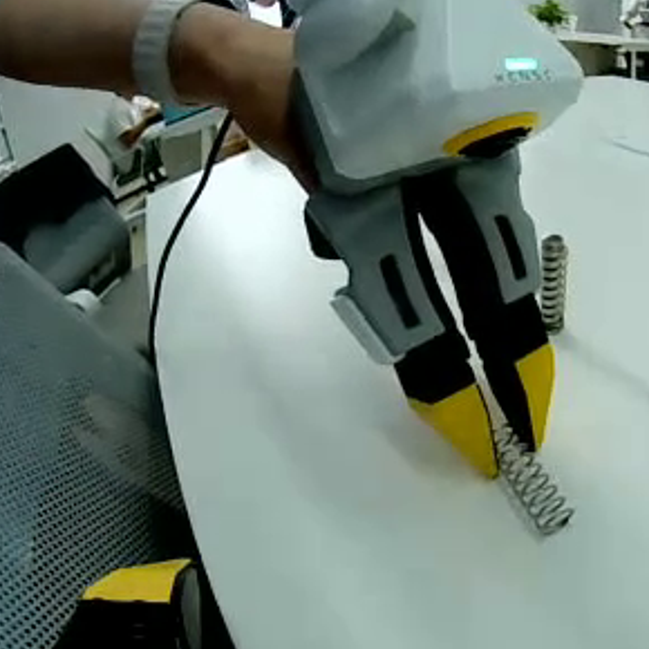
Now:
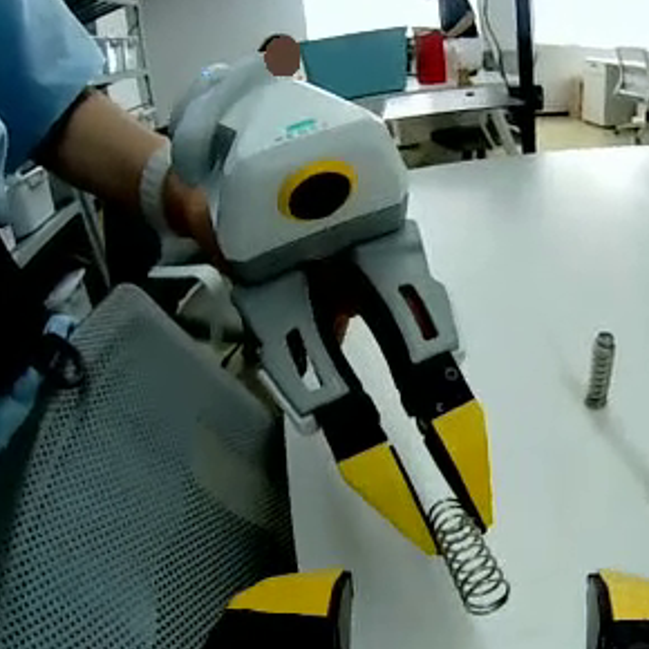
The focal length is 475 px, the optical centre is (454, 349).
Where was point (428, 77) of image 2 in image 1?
hidden
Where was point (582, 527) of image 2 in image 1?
hidden
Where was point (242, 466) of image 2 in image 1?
[126, 415]
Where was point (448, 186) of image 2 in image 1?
hidden
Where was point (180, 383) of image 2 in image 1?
[53, 334]
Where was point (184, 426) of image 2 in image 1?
[60, 374]
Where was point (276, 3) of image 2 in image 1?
hidden
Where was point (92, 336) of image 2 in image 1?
out of view
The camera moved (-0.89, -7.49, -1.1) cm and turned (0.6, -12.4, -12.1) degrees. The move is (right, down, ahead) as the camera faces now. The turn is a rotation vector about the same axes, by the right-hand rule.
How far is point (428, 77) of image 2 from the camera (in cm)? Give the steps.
In image 1: hidden, so can't triangulate
Depth ~ 232.0 cm
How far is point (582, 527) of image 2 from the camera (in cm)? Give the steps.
In image 1: hidden, so can't triangulate
Depth ~ 25.5 cm
